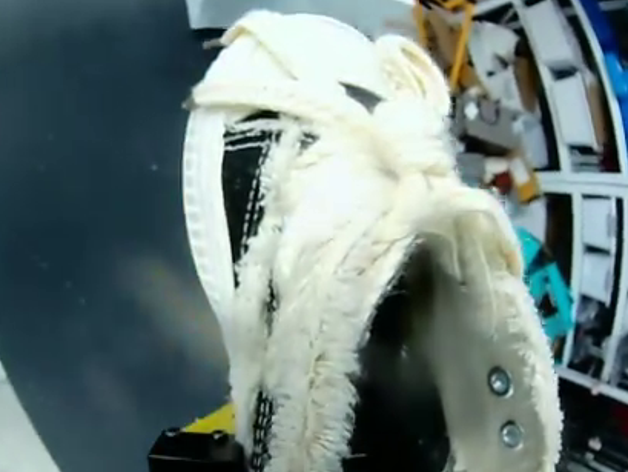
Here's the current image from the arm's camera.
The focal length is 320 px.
| nearer item, the surface at (218, 116) vs the surface at (149, 266) | the surface at (218, 116) |
| depth to the surface at (183, 392) | 0.373 m |
| distance camera to the surface at (49, 285) | 0.288 m |
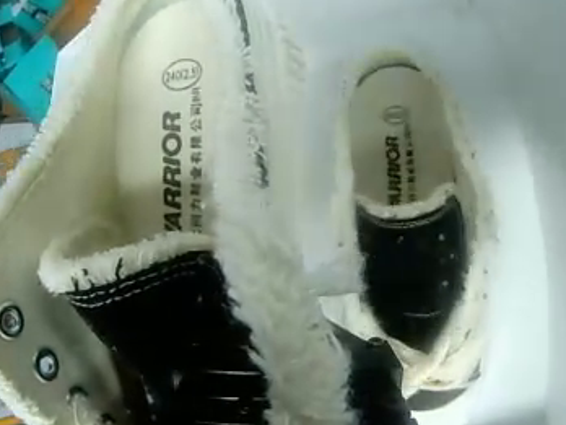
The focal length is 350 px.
| nearer item, the box seen at (534, 46) vs the surface at (47, 93) | the box seen at (534, 46) |
| depth to the surface at (436, 354) | 0.147 m |
| distance camera to the surface at (490, 407) | 0.197 m |
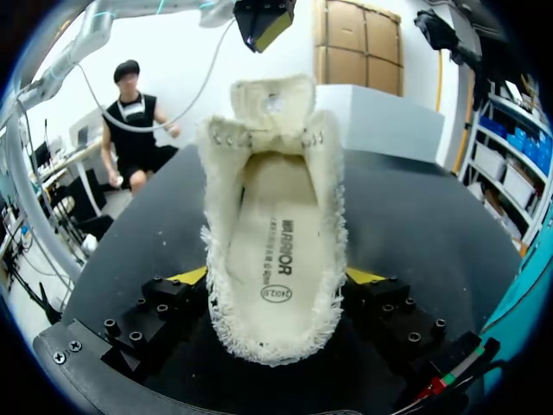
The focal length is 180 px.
| nearer item, the surface at (259, 265) vs the surface at (258, 123) | the surface at (259, 265) |
| depth to the surface at (410, 80) | 1.047 m |
| distance camera to the insole seen at (276, 251) | 0.120 m |
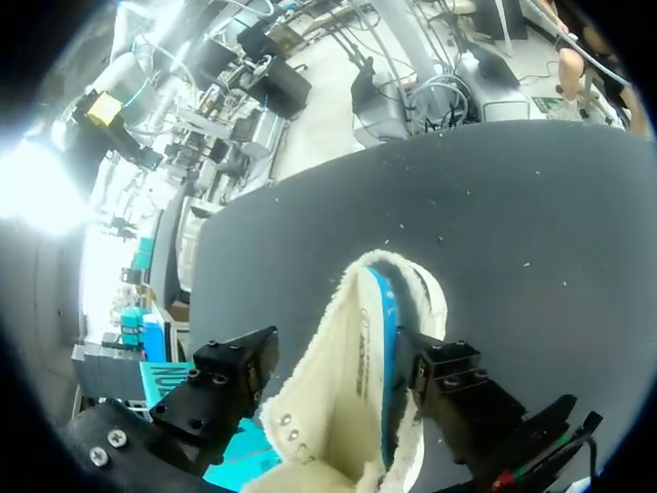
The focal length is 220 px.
| nearer item, the surface at (257, 420) vs the surface at (241, 342) | the surface at (241, 342) |
| depth to the surface at (509, 163) | 0.126 m |
| distance camera to the surface at (290, 343) | 0.231 m |
